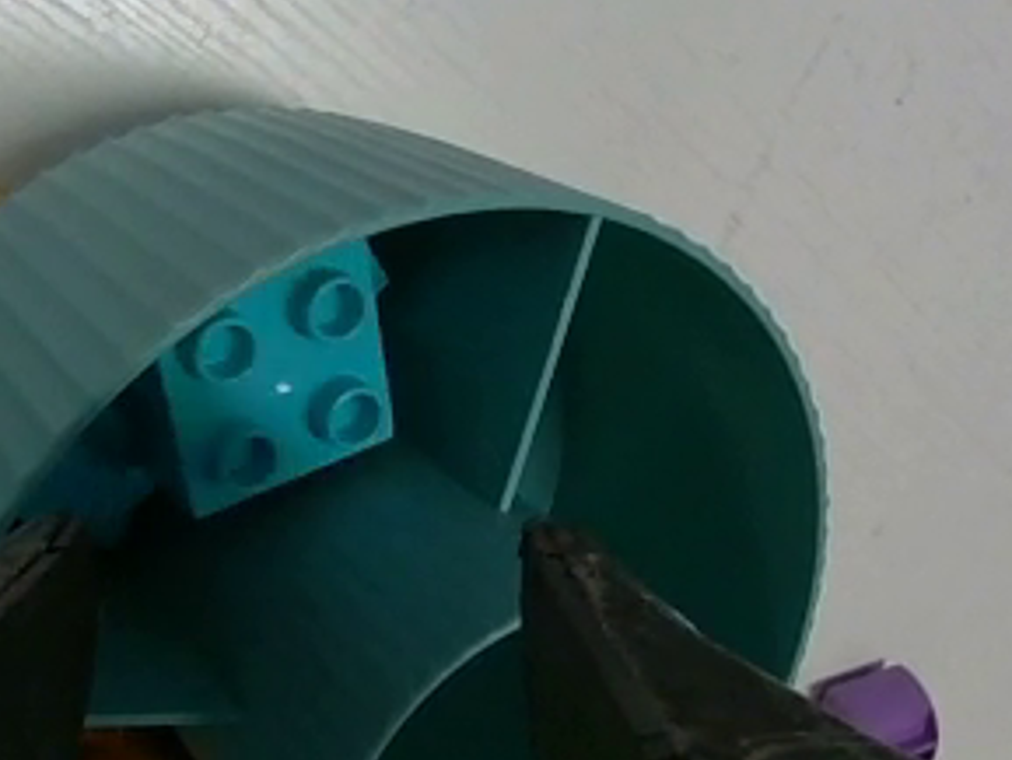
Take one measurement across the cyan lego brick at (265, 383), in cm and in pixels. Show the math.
True size ~ 3.3 cm
Endpoints: (149, 432), (379, 336)
Apparent size = sqrt((379 - 149)**2 + (432 - 336)**2) = 249 px
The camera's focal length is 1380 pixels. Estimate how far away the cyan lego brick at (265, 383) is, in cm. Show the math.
Depth = focal length * true size / apparent size = 1380 * 3.3 / 249 = 18.3 cm
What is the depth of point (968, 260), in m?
0.37
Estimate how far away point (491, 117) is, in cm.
27.9
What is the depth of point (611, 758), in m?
0.09
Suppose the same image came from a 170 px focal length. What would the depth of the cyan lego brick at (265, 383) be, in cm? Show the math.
Depth = focal length * true size / apparent size = 170 * 3.3 / 249 = 2.3 cm
